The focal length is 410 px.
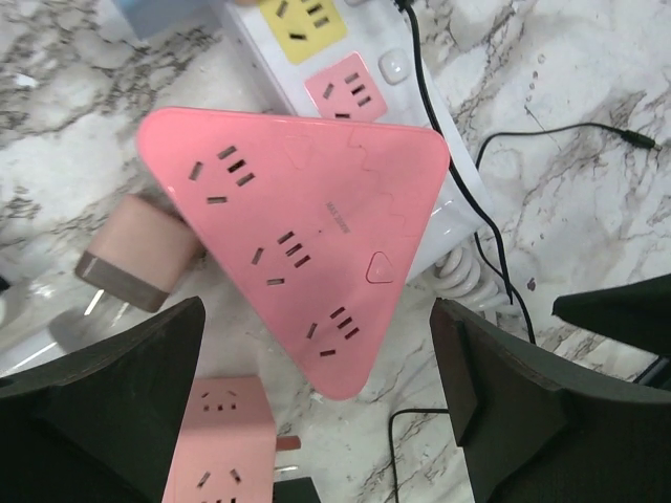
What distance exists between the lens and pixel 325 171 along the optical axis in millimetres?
174

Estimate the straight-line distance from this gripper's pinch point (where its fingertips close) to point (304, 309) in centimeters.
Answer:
3.3

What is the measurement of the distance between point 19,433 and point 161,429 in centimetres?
5.4

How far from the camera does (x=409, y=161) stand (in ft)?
0.609

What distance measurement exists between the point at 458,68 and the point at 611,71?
130 millimetres

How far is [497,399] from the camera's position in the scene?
0.312ft

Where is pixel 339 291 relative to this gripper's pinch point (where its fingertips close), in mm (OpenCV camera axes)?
(7, -3, 35)

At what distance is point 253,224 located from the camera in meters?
0.168

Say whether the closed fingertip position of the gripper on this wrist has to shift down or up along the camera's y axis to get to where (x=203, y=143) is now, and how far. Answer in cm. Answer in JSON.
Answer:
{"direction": "up", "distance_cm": 6.2}

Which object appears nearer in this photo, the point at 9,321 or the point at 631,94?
the point at 9,321

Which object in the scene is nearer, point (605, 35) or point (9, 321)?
point (9, 321)

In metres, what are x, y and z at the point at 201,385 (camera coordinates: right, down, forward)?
(-0.074, 0.069, 0.220)

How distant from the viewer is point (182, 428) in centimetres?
17.8

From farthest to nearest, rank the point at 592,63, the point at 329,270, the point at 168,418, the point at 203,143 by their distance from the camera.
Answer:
the point at 592,63 → the point at 329,270 → the point at 203,143 → the point at 168,418

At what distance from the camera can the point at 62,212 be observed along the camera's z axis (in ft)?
0.651

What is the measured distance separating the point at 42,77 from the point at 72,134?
0.027 meters

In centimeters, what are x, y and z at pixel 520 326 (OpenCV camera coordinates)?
(13.1, 5.0, 29.5)

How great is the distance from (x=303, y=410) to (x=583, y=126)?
27.6 cm

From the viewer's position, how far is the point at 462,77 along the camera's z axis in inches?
10.11

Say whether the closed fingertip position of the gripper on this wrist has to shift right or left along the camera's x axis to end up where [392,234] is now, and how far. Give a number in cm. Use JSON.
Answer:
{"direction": "right", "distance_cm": 3.1}

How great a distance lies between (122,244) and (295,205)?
82 mm

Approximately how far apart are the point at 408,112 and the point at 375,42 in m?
0.039

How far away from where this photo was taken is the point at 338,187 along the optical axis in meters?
0.177

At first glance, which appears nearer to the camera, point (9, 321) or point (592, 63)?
point (9, 321)

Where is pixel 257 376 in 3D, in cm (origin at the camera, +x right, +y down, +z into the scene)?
(-4.7, 7.0, 23.8)

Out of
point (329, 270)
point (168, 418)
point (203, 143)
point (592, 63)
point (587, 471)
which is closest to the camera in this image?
point (587, 471)

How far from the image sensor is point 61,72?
0.626ft
